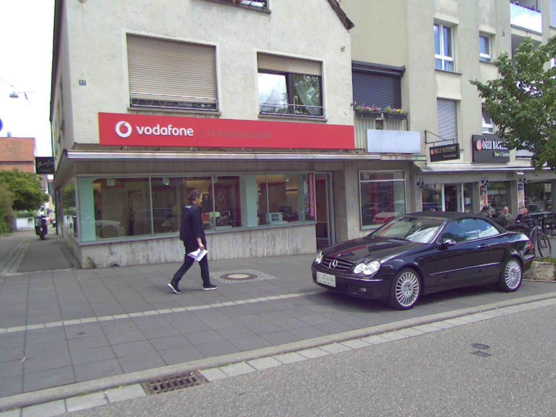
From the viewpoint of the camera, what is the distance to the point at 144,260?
9.89 meters

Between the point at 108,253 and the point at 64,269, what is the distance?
1024 millimetres

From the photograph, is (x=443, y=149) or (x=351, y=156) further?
(x=443, y=149)

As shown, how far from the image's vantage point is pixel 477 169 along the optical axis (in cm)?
1606

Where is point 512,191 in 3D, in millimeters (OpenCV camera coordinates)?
(9974, -699, 17545)

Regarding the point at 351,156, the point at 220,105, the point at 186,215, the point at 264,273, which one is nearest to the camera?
the point at 186,215

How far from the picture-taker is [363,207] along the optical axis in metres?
15.6

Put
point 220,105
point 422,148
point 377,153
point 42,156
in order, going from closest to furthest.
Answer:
point 220,105 < point 377,153 < point 422,148 < point 42,156

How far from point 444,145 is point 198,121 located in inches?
338

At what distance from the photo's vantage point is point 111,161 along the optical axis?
9.45 meters

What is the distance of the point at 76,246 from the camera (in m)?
9.62

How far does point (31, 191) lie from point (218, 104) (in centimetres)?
3957

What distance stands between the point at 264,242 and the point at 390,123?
19.9 feet

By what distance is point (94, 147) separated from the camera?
9274mm

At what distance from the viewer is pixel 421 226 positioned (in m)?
8.12

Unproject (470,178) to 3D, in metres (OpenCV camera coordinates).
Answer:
(7.59, -1.15, 16.23)

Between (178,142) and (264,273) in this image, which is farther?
(178,142)

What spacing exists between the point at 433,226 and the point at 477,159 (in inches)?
356

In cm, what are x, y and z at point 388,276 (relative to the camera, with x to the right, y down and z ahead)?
(163, 96, 609)

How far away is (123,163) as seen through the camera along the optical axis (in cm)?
956

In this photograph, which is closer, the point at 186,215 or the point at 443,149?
the point at 186,215

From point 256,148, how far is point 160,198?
533 centimetres

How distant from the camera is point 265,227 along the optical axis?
37.7 ft
